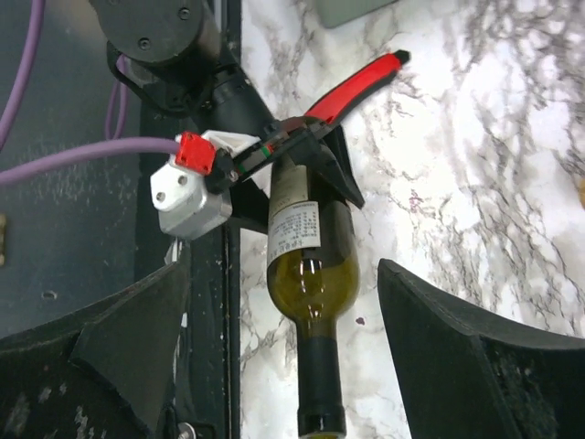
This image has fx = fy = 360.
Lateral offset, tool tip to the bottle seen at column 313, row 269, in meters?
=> right: 0.019
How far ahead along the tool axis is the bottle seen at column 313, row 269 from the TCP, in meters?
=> 0.058
